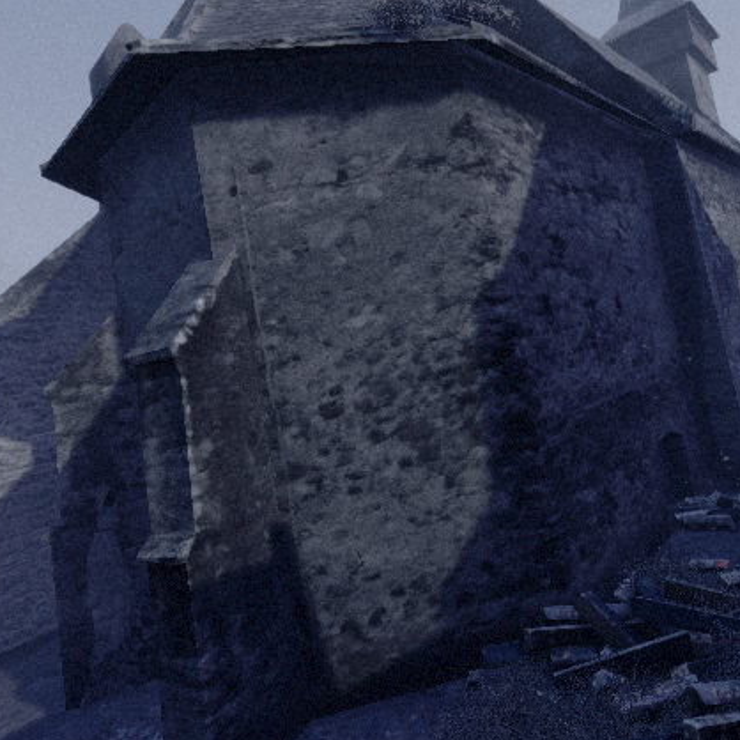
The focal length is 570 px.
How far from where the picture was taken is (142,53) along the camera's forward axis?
5899 mm

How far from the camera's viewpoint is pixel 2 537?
11.1m

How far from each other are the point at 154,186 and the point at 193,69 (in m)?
1.60

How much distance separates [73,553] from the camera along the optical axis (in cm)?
831

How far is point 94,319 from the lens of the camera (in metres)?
12.5

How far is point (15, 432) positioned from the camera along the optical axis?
37.4 ft

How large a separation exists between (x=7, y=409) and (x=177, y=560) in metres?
7.73

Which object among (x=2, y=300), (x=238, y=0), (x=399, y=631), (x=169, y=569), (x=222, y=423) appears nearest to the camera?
(x=169, y=569)

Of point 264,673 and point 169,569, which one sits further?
point 264,673

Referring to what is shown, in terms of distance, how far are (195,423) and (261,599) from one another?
6.32 ft

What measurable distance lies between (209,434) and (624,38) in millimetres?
24667

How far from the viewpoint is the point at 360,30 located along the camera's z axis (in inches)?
241

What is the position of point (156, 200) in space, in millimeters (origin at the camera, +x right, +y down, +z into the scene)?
(-2716, -2218, 7461)

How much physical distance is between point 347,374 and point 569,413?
115 inches

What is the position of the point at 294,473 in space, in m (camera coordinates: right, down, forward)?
(-0.79, 1.10, 6.57)

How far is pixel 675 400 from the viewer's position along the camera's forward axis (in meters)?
9.95

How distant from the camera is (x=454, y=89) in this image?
6.59 metres

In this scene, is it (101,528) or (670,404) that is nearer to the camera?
(101,528)

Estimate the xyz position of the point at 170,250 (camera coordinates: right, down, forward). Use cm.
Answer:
(-247, -154, 732)

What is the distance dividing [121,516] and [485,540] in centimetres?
505

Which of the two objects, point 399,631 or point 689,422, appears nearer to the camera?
point 399,631

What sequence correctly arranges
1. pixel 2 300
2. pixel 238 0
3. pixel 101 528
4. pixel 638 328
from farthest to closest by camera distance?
pixel 2 300 > pixel 638 328 > pixel 101 528 > pixel 238 0

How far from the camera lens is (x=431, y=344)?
6.58m
